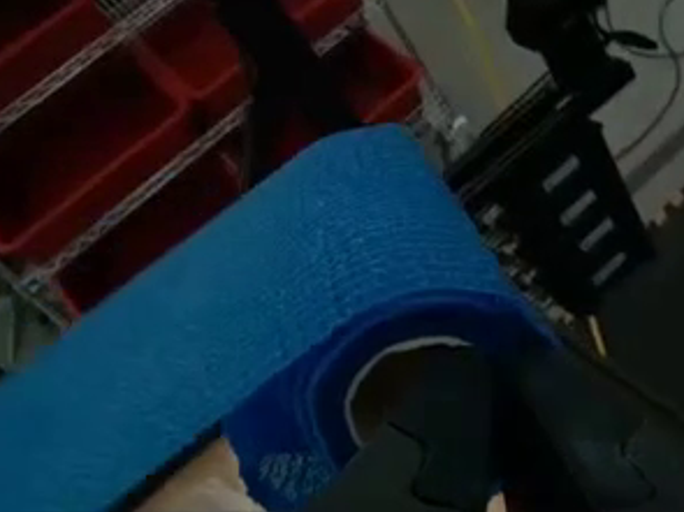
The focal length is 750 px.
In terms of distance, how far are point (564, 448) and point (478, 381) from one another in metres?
0.016

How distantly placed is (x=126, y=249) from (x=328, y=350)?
201.5cm

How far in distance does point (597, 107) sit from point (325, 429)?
0.680 metres

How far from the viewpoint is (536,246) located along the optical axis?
0.728 meters

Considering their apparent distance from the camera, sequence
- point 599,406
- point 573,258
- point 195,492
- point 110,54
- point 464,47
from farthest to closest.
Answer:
point 464,47 → point 110,54 → point 573,258 → point 195,492 → point 599,406

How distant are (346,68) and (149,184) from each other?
620mm

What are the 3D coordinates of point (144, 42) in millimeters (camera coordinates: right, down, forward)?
(-490, -537, 1932)

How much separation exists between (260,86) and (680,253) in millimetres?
1165

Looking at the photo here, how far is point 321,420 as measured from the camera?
105mm

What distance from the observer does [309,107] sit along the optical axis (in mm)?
610

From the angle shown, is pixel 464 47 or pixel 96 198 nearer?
pixel 96 198

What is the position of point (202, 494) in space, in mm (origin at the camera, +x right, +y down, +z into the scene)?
(-111, 194, 632)

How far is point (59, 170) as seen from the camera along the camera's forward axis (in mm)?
1934

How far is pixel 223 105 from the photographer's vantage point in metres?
1.909

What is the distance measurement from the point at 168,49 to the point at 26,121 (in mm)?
382

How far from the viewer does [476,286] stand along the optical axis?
97 millimetres

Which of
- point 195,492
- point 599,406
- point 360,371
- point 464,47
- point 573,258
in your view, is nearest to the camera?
point 599,406

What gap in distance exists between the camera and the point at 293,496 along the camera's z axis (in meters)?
0.110

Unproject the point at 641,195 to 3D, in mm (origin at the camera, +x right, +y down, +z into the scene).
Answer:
(716, -144, 1725)

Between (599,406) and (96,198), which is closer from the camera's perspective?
(599,406)

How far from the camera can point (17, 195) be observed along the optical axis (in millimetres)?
1923

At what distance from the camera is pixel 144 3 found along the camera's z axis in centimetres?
189.4

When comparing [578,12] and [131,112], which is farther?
[131,112]
